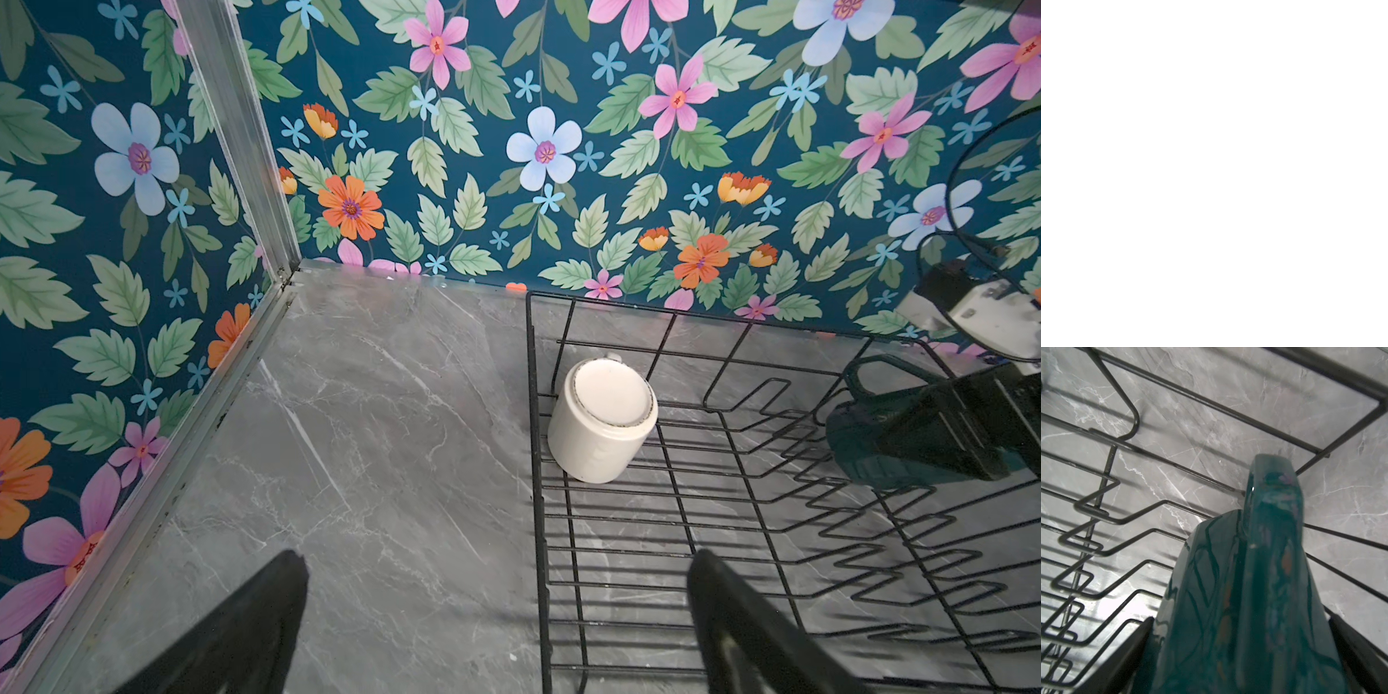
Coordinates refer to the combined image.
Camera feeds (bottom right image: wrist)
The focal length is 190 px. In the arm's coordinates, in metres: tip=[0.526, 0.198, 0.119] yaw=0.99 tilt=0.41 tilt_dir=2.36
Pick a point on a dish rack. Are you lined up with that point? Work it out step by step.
Dish rack: pixel (1385, 398)
Where the gripper would land: (1229, 565)
Offset right in the image ≈ 0.052 m
Offset up in the image ≈ 0.093 m
Image right, in the arm's axes = (cos(yaw), sin(yaw)) = (cos(0.99), sin(0.99)) = (0.549, 0.836)
Image up, in the arm's axes = (-sin(yaw), cos(yaw)) = (-0.836, 0.549)
Move = offset right × image right + offset up × image up = 0.052 × (0.549, 0.836) + 0.093 × (-0.836, 0.549) = (-0.049, 0.095) m
Target = tip + move = (0.526, 0.198) + (-0.049, 0.095) = (0.477, 0.293) m
Length of the move = √((-0.049)² + 0.095²) = 0.107 m
Lined up (within 0.02 m)? 0.107 ≥ 0.02, so no
